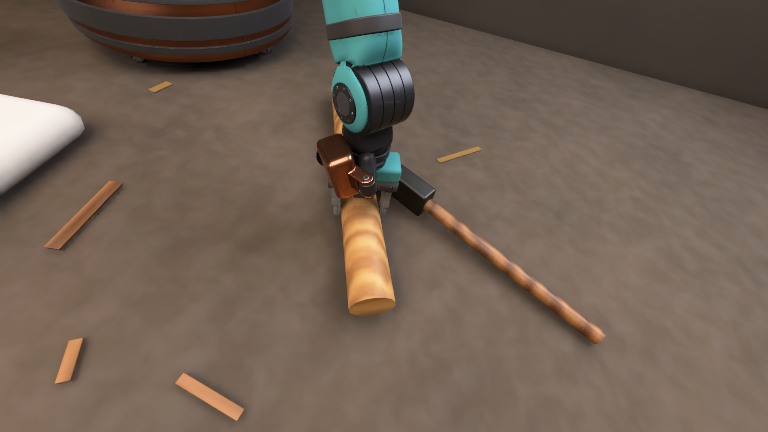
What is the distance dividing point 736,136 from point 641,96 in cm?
32.3

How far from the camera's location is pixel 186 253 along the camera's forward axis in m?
0.479

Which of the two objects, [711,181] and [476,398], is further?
[711,181]

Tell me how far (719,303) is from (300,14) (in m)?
1.526

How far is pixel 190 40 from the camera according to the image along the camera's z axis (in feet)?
2.365

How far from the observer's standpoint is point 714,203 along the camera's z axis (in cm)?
76.4

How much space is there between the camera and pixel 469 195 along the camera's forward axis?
656 mm

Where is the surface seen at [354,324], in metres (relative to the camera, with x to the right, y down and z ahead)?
(-0.045, 0.166, 0.445)

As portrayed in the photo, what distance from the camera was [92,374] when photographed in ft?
1.192

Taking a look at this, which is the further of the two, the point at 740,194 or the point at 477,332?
the point at 740,194

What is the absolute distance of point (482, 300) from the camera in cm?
49.9

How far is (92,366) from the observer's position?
36.8 centimetres

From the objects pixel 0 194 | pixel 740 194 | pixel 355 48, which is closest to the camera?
pixel 355 48

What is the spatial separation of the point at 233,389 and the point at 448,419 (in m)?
0.282

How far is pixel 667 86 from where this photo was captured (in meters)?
1.239

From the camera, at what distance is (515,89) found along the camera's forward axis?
3.355 feet

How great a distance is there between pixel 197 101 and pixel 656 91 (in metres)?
1.660

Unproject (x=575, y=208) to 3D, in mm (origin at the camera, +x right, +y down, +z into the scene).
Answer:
(446, -17, 678)

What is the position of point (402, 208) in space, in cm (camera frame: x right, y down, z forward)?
(3.8, -1.6, 60.5)

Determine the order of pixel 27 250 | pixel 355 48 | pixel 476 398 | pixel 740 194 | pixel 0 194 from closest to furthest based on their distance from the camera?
pixel 355 48 < pixel 476 398 < pixel 27 250 < pixel 0 194 < pixel 740 194

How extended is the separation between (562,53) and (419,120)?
3.215 ft

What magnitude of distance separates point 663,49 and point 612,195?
3.217 feet
